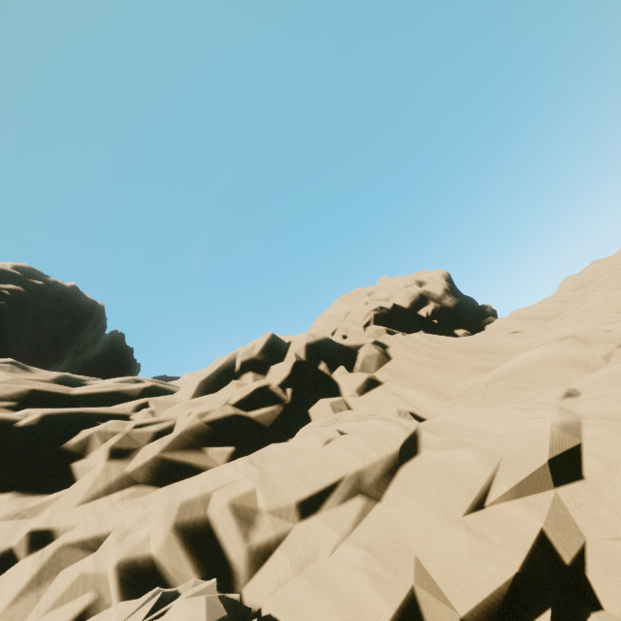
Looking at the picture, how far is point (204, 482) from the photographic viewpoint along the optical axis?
296 inches

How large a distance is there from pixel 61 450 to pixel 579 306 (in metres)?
22.6

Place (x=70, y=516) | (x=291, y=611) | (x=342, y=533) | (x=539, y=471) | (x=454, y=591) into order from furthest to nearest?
(x=70, y=516) > (x=342, y=533) > (x=539, y=471) > (x=291, y=611) > (x=454, y=591)

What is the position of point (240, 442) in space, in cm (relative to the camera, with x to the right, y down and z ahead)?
(-239, 450, 1055)

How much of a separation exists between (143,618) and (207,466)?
5626mm

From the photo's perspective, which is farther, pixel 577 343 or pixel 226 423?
pixel 226 423

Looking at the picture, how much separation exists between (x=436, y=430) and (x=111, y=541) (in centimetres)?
762

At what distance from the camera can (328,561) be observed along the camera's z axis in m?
5.06

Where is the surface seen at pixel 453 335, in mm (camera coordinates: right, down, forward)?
(8736, 1510, 18953)

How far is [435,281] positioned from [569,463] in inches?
818

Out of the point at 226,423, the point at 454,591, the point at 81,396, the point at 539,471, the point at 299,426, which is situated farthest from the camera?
the point at 81,396

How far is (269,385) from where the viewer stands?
12789mm

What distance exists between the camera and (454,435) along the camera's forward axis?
6.50 m

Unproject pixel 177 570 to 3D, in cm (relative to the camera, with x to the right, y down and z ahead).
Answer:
(-253, 493, 589)

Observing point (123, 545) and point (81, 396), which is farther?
point (81, 396)

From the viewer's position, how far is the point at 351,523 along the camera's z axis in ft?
18.9

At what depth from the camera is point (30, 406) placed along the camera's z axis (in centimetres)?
1161

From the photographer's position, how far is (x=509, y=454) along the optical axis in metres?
5.43

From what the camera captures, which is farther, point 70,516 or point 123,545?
point 70,516

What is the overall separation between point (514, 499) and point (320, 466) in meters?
3.61

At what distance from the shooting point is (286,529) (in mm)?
6109

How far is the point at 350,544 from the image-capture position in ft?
17.2

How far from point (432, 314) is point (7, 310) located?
3933 centimetres
